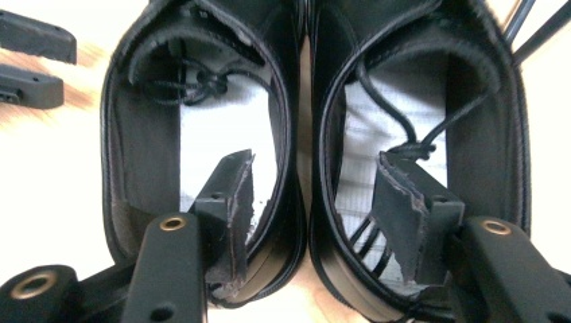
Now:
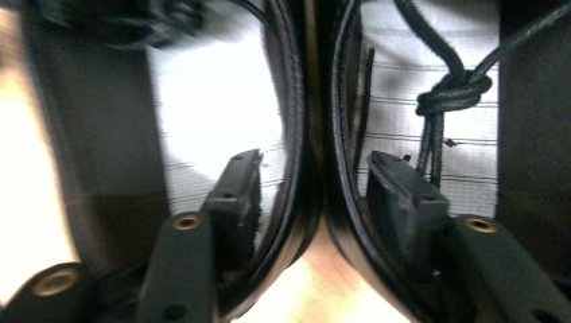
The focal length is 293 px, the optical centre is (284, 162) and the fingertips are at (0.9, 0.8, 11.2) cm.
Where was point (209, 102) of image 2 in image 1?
[218, 149]
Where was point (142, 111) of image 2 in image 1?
[167, 150]
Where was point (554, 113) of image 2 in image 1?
[483, 174]
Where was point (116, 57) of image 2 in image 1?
[159, 109]
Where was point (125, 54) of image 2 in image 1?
[165, 107]
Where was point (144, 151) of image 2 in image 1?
[165, 182]
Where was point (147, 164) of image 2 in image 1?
[165, 192]
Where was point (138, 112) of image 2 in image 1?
[165, 151]
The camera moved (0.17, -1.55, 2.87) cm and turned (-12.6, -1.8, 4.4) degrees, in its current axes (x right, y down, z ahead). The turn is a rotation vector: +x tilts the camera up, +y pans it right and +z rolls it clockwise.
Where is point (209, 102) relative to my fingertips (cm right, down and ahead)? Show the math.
In image 1: (218, 149)
Lens distortion: small
With the camera's turn undone = (218, 149) rotated by (12.6, 1.8, -4.4) degrees = (222, 88)
Shift in y = 88 − 102 = -14 px
Pixels from centre = 88 − 162 = -74 px
Depth = (focal length × move down − pixels from centre × move ahead) / shift = (293 × (-1.55) − (-74) × 2.87) / (-14) = (-454.15 − (-212.38)) / (-14) = -241.77 / (-14) = 17.3 cm
Right of the camera = (x − centre x) × depth / focal length = (209 − 284) × 17.3 / 293 = -4.4 cm
Down from the camera = (y − centre y) × depth / focal length = (102 − 162) × 17.3 / 293 = -3.5 cm
Offset = (right, down, depth) − fingertips = (-4.4, -3.5, 17.3) − (0.9, 0.8, 11.2) = (-5.3, -4.3, 6.1) cm
If I closed now, would that point be between the fingertips? no
